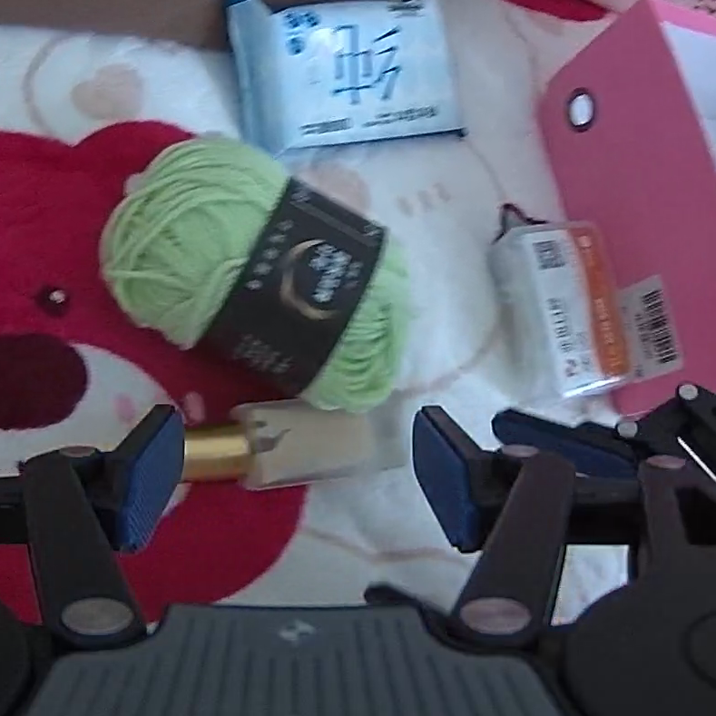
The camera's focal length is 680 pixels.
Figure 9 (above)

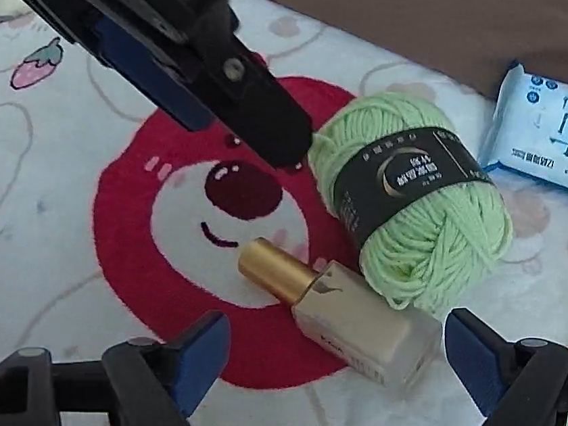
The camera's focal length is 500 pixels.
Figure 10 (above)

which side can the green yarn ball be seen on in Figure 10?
Right.
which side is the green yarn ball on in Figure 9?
Left.
